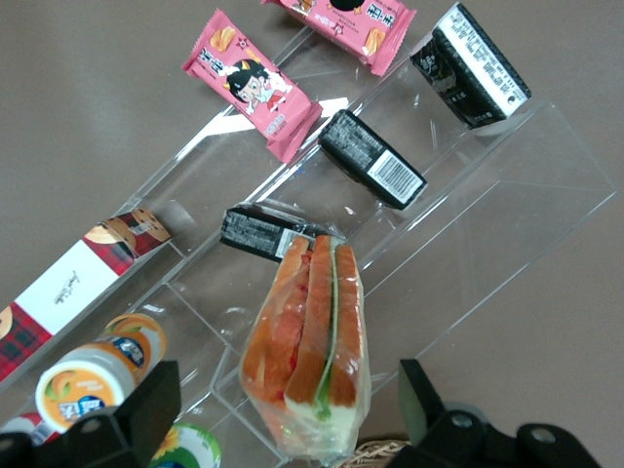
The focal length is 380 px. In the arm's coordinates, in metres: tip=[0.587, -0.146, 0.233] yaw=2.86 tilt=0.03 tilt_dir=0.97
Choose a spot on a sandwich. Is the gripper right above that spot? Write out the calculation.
Sandwich: pixel (309, 341)
Spot straight below the gripper: (292, 363)
Error right in the image ≈ 0.007 m
Error up in the image ≈ 0.006 m
Image right, in the arm's axes = (cos(yaw), sin(yaw)) = (cos(2.86), sin(2.86)) = (-0.961, 0.278)
Image up, in the arm's axes = (-sin(yaw), cos(yaw)) = (-0.278, -0.961)
Move = error right × image right + error up × image up = 0.007 × (-0.961, 0.278) + 0.006 × (-0.278, -0.961) = (-0.008, -0.004) m
New position = tip + move = (0.587, -0.146) + (-0.008, -0.004) = (0.579, -0.150) m
Length of the move = √((-0.008)² + (-0.004)²) = 0.009 m
Lined up (within 0.02 m)? 0.009 < 0.02, so yes
